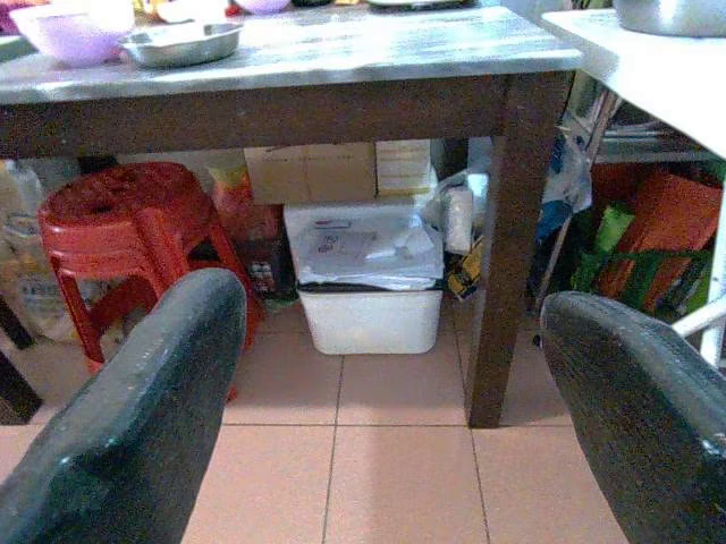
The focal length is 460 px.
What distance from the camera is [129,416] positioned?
5.8cm

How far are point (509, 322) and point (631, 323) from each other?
2.384 feet

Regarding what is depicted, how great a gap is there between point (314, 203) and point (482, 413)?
2.052ft

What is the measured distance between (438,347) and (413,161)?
0.46 metres

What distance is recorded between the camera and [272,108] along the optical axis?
1.850 feet

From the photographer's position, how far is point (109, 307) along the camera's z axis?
1124 mm

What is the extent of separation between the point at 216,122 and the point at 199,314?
0.56m

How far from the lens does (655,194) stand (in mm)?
934

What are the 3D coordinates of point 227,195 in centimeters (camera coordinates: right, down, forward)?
(-36.1, -20.7, 120.1)

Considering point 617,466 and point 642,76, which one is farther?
point 642,76

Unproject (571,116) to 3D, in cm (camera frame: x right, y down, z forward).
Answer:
(41.8, -32.6, 94.4)

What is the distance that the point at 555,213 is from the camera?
34.27 inches

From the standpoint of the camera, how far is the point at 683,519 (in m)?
0.06

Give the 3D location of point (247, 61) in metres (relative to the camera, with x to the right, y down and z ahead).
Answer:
(-0.144, -0.259, 0.558)

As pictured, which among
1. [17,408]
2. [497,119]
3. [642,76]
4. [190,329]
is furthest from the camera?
[17,408]

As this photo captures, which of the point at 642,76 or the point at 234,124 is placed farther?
the point at 234,124

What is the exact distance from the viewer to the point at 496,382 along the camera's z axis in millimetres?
876

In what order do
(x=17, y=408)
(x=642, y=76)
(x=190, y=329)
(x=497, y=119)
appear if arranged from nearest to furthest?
(x=190, y=329) → (x=642, y=76) → (x=497, y=119) → (x=17, y=408)

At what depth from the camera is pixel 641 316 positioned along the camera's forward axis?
80 mm

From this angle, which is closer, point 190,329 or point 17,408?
point 190,329

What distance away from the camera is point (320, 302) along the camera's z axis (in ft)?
3.41

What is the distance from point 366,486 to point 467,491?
191 millimetres

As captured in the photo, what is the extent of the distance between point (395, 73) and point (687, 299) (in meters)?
0.97
